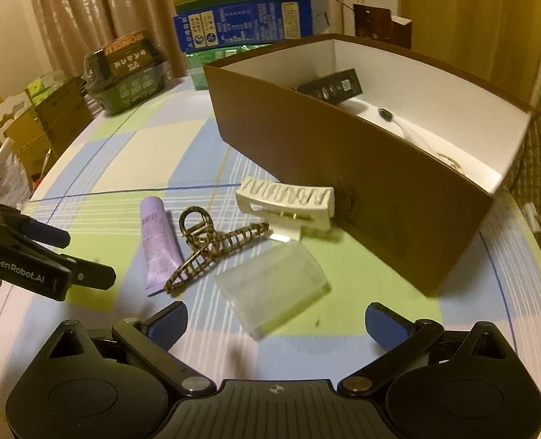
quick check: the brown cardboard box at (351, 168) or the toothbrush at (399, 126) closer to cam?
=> The brown cardboard box
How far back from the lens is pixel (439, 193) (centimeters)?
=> 14.1cm
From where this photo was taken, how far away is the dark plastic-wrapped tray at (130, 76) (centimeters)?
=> 50.5cm
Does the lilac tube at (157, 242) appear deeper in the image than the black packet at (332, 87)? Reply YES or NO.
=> NO
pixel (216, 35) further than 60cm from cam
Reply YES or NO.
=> NO
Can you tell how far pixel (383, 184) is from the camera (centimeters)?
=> 18.0cm
